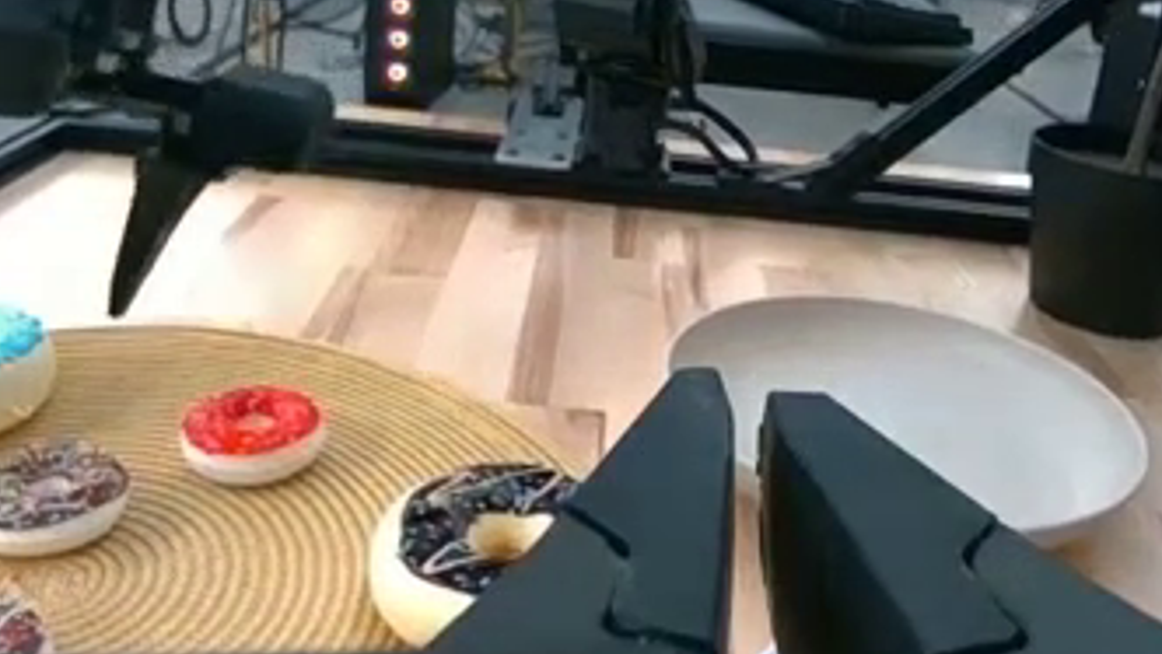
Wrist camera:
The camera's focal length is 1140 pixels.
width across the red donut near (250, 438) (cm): 5.2
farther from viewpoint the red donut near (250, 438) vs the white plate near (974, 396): white plate
